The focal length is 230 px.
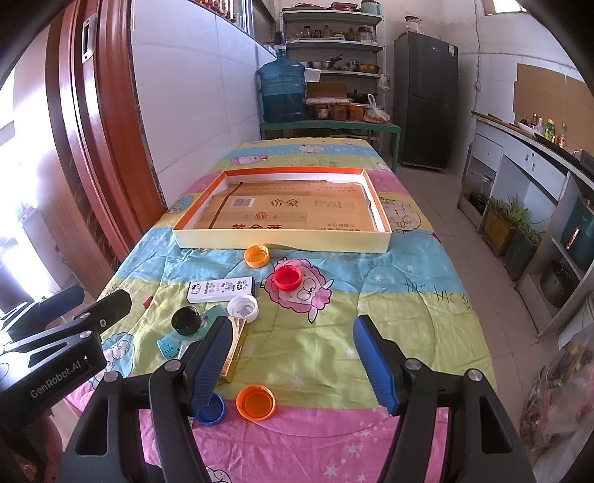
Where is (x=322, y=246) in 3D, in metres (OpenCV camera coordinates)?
(0.035, -0.016, 0.285)

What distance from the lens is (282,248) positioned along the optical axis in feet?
0.960

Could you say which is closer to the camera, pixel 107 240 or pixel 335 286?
pixel 335 286

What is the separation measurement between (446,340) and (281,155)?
62.1cm

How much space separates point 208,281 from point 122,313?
127 millimetres

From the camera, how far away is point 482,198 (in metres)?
1.122

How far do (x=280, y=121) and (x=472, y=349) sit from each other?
4.404 ft

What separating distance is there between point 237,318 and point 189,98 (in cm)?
56.6

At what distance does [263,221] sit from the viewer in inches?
13.56

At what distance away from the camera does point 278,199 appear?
1.255 ft

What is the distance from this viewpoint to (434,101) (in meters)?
1.469

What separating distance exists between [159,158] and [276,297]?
15.15 inches

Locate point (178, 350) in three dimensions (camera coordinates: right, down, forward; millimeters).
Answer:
(-112, 87, 186)

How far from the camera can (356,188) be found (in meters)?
0.416

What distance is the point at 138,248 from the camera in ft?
1.056

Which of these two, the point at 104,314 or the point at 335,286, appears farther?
the point at 335,286

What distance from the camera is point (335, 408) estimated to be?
0.151m

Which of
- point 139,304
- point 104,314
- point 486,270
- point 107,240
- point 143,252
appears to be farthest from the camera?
point 486,270

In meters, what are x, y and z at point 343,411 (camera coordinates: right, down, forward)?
(0.039, 0.119, 0.148)

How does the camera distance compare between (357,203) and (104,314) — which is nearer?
(104,314)

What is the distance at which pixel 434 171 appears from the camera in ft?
6.442

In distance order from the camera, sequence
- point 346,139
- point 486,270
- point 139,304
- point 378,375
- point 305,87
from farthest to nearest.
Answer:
point 305,87 → point 486,270 → point 346,139 → point 139,304 → point 378,375

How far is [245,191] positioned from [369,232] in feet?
0.873
